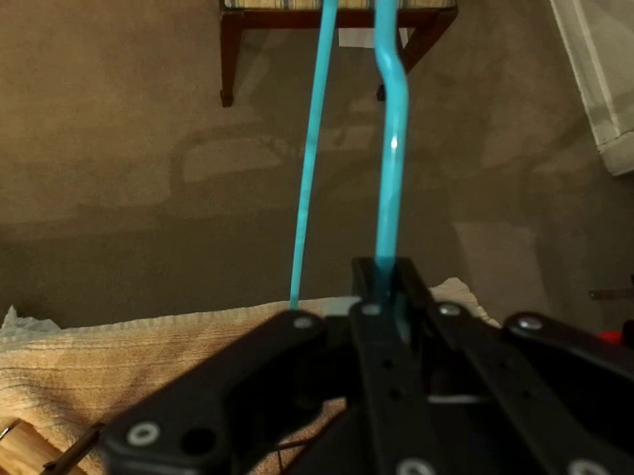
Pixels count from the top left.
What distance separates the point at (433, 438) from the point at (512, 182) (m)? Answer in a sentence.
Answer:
My estimate is 1.56 m.
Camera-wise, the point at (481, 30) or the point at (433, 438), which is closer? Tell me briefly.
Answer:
The point at (433, 438), I think.
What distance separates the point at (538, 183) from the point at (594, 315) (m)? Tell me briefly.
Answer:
0.43 m or so.
